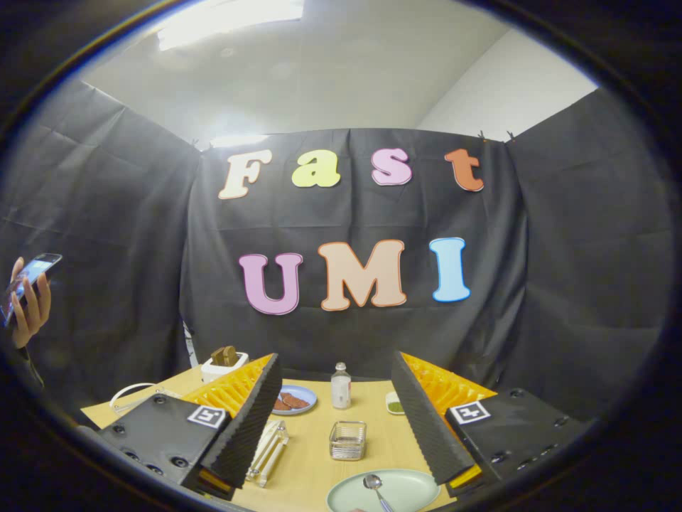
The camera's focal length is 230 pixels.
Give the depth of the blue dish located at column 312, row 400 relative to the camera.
63.1 cm.
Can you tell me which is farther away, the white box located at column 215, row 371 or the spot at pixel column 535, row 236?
The spot at pixel column 535, row 236.
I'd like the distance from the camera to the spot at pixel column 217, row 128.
197.3 cm.
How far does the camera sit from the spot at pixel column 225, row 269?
100.6 cm.
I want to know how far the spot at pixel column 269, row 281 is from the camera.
97.8 cm.
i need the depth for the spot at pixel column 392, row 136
106.0 cm.
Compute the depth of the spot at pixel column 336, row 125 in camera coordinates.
222.1 cm.
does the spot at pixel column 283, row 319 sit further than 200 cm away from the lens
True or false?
False.
